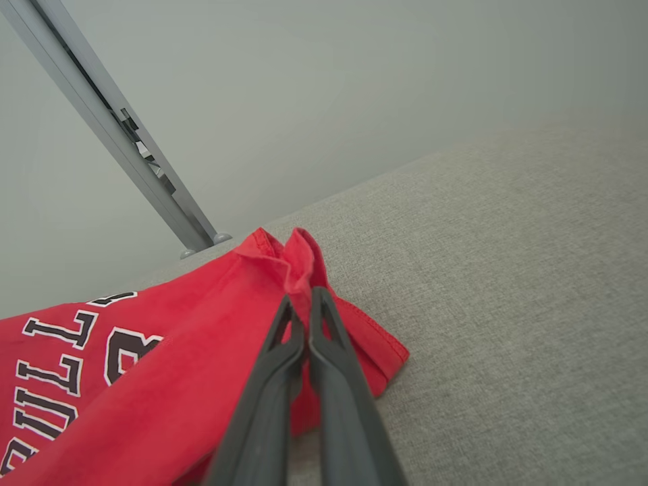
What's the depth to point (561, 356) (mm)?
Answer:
144 mm from the camera.
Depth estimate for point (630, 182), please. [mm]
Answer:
Depth: 218 mm.
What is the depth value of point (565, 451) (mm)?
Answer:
Its depth is about 117 mm.
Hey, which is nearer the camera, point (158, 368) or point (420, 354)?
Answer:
Point (158, 368) sits closer.
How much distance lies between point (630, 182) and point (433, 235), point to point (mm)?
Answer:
roughly 124 mm
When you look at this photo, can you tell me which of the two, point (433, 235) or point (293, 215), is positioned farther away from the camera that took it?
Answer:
Point (293, 215) is deeper.
